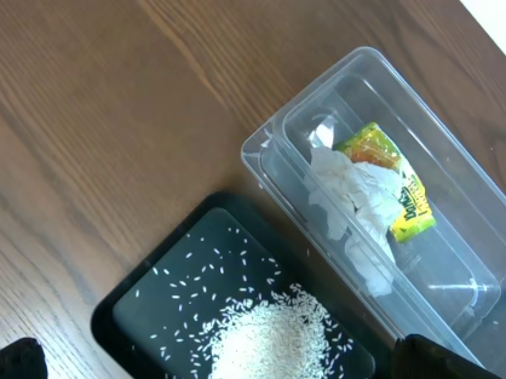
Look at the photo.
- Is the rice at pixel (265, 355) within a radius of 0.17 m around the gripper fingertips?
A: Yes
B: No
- B
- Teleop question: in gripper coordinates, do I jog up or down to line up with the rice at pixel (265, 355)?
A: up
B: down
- B
